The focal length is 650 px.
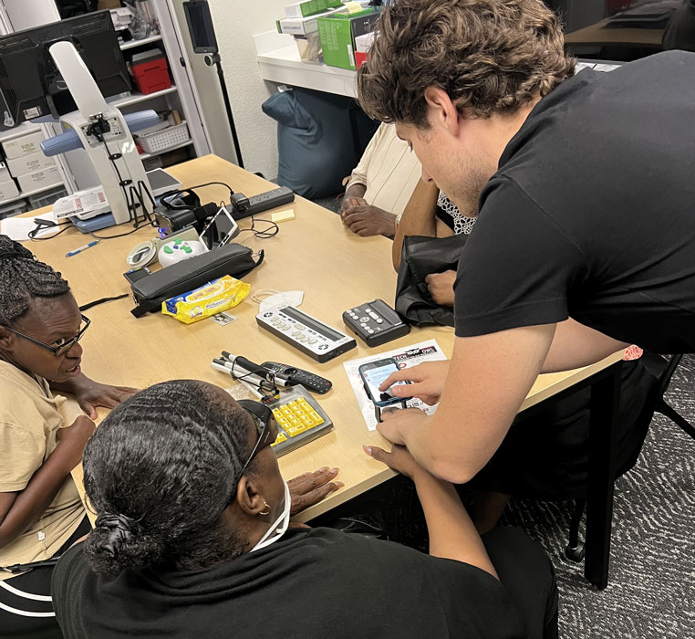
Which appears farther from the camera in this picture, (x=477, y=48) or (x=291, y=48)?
(x=291, y=48)

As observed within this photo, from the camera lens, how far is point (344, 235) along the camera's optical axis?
81.3 inches

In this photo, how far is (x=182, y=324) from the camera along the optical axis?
1731 millimetres

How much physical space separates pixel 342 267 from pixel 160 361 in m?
0.58

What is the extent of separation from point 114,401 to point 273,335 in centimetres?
40

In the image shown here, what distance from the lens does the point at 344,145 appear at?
3994 mm

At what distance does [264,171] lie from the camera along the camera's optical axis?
4613mm

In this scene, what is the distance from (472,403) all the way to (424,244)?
0.72 metres

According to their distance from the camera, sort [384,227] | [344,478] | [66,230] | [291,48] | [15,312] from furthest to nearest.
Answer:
1. [291,48]
2. [66,230]
3. [384,227]
4. [15,312]
5. [344,478]

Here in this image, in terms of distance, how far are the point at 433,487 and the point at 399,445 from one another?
4.2 inches

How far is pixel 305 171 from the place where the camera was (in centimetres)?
396

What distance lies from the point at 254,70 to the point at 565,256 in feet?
12.9

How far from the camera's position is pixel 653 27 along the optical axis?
8.07ft

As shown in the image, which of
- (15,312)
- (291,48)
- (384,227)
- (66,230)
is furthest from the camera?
(291,48)

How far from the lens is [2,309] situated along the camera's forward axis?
136 centimetres

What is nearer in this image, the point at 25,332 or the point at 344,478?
the point at 344,478

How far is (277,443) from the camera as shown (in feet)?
3.97

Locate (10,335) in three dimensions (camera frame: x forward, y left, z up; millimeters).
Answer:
(1366, 710, -34)

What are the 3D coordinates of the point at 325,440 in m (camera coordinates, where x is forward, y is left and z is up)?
(1.24, 0.04, -0.23)

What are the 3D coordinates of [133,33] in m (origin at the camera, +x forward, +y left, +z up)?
(4.13, 1.36, 1.82)

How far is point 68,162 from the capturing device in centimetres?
420

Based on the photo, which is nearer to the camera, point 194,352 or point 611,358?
point 611,358

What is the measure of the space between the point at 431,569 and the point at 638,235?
1.62 feet
